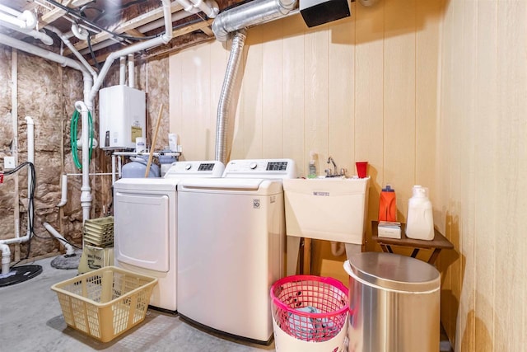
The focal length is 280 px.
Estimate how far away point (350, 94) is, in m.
1.940
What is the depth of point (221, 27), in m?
2.119
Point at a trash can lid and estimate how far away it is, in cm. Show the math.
Position in the image: (394, 271)
Opposite edges: (344, 263), (440, 280)
Span in pixels = sqrt((440 - 344)^2 + (280 - 263)^2) = 97 px
Real span: about 42.4 cm
Distance from the camera = focal length * real span / span in pixels = 280 * 42.4 / 97 = 122.4 cm
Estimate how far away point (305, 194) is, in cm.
160.6
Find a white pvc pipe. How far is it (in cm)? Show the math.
Position in the image: (29, 174)
Opposite edges: (28, 237), (30, 117)
Span in pixels = sqrt((30 - 28)^2 + (237 - 117)^2) = 120 px
Real span: about 112.4 cm
Distance from the camera = focal length * real span / span in pixels = 280 * 112.4 / 120 = 262.3 cm
